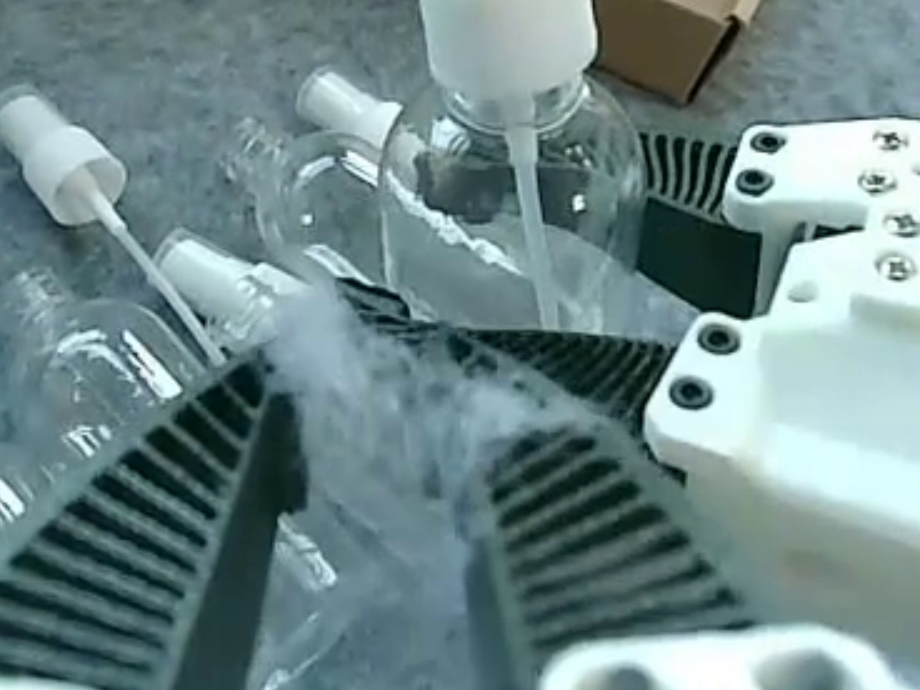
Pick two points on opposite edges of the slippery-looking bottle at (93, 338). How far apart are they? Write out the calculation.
Actual size ≈ 3.8 cm
Endpoints: (11, 396), (140, 305)
Size in pixels = sqrt((140 - 11)^2 + (396 - 305)^2) = 158 px
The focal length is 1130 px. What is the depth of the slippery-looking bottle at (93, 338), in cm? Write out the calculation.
Depth = focal length * actual size / size in pixels = 1130 * 3.8 / 158 = 27.2 cm
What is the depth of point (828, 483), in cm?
13.1
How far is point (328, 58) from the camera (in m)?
0.358
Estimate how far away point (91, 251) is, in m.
0.304
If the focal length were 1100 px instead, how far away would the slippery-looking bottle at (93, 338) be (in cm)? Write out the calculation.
Depth = focal length * actual size / size in pixels = 1100 * 3.8 / 158 = 26.5 cm
